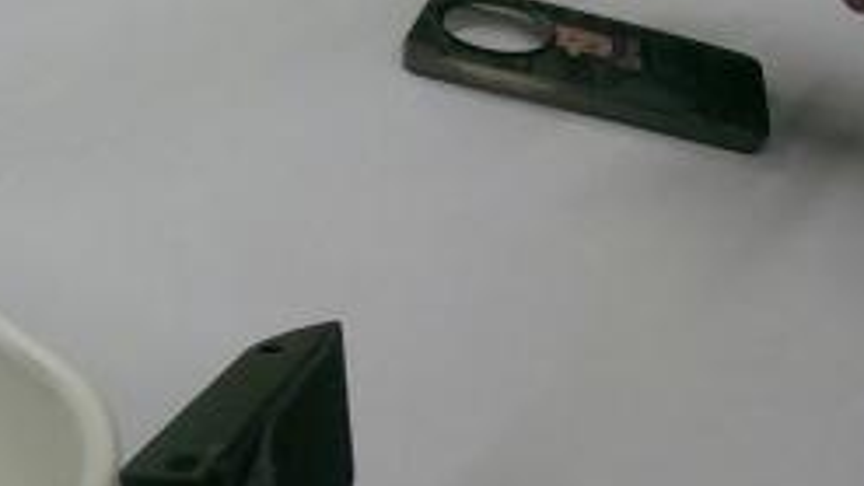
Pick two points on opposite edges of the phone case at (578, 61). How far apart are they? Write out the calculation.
Real span ≈ 16.0 cm
Edge pixels: (417, 23), (764, 107)
Span in pixels = √((764 - 417)² + (107 - 23)²) = 357 px
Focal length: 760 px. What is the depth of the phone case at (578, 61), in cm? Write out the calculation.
Depth = focal length × real span / span in pixels = 760 × 16.0 / 357 = 34.1 cm
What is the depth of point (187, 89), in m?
0.291
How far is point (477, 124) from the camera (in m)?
0.310
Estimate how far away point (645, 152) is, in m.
0.319
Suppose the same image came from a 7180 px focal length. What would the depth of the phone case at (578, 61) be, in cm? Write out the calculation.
Depth = focal length × real span / span in pixels = 7180 × 16.0 / 357 = 321.8 cm
